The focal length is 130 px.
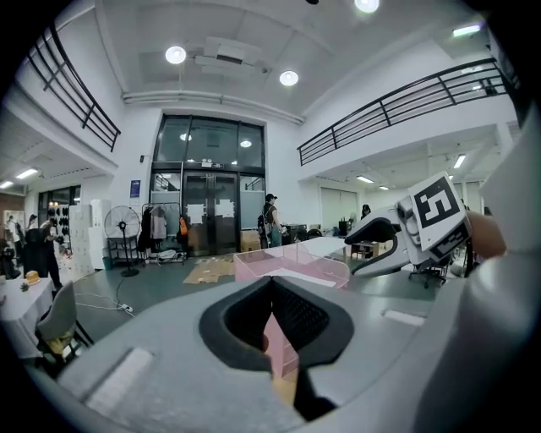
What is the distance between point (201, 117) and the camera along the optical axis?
10.507ft

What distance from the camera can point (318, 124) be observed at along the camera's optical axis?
11.381ft

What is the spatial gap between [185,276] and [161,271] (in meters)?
0.640

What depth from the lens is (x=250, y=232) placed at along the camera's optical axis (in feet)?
11.474

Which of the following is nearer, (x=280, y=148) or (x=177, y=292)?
(x=177, y=292)

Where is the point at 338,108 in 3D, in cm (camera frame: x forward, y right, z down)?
(271.6, 197.7, -297.3)

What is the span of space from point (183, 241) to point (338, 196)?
19.221 feet

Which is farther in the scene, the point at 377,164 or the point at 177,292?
the point at 377,164

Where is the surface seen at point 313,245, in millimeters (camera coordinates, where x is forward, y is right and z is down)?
(1510, 554, 403)

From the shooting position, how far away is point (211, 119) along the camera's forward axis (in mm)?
3349

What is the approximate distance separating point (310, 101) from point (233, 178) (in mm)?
3615

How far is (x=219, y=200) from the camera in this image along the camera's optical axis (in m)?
3.485

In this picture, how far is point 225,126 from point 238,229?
3.359 m

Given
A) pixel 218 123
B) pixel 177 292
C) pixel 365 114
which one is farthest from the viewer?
pixel 218 123

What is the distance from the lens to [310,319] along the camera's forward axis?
2.37 inches

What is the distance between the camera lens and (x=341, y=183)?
16.610 feet

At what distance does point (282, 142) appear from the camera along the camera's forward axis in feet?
13.313
